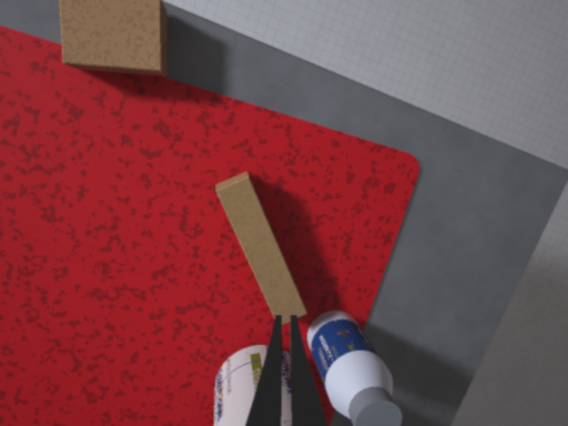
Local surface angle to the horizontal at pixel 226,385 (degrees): 90
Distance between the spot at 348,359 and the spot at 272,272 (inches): 3
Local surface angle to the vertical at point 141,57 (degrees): 90
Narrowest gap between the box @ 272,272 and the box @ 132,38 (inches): 3
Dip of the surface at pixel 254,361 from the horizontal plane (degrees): 90
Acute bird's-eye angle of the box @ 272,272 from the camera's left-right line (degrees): 68
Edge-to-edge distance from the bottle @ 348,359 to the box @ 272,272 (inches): 1
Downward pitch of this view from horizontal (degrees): 74
